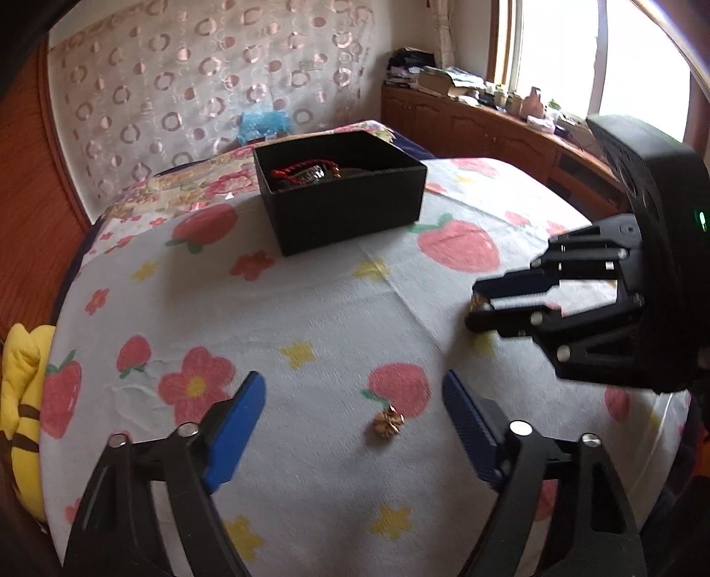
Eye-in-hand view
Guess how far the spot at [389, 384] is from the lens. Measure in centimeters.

14.2 cm

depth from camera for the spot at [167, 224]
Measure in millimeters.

250 mm

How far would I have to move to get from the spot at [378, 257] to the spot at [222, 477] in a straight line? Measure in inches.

7.1 in

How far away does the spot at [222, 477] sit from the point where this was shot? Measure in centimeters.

6.1 cm

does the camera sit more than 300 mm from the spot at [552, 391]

Nope

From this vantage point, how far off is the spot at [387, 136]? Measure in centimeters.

116.4 cm

